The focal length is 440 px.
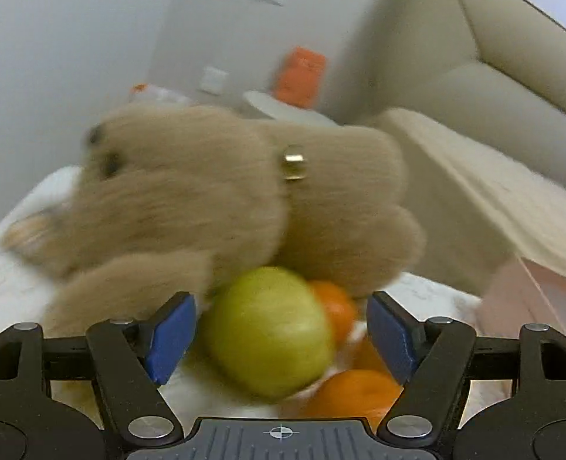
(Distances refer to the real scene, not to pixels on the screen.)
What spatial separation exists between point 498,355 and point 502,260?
639 mm

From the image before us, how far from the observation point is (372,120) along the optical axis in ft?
4.56

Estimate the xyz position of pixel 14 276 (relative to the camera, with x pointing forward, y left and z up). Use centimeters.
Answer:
(20.2, 14.3, -2.7)

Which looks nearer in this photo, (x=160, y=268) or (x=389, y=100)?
(x=160, y=268)

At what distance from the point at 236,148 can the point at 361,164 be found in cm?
7.6

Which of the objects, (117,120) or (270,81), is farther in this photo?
(270,81)

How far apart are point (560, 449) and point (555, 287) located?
1.209ft

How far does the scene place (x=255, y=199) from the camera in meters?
0.21

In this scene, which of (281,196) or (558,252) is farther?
(558,252)

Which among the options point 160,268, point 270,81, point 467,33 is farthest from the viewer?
point 270,81

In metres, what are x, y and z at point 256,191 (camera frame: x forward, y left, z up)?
(0.206, 0.012, 0.018)

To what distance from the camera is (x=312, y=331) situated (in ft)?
0.64

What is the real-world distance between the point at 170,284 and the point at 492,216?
0.70 meters

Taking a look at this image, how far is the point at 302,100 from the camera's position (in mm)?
1491

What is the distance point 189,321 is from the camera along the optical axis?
0.13 m

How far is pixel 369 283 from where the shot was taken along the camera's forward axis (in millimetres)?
276

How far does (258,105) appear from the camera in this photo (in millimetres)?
1319

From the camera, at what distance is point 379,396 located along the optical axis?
0.19 meters

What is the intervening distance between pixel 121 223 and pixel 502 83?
152.7 centimetres

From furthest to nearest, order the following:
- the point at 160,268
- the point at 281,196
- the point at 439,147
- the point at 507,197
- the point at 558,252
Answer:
1. the point at 439,147
2. the point at 507,197
3. the point at 558,252
4. the point at 281,196
5. the point at 160,268

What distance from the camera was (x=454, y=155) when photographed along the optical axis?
0.97 meters

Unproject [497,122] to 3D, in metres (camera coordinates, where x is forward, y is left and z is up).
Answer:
(1.372, -0.754, 0.363)

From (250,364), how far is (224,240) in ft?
0.19
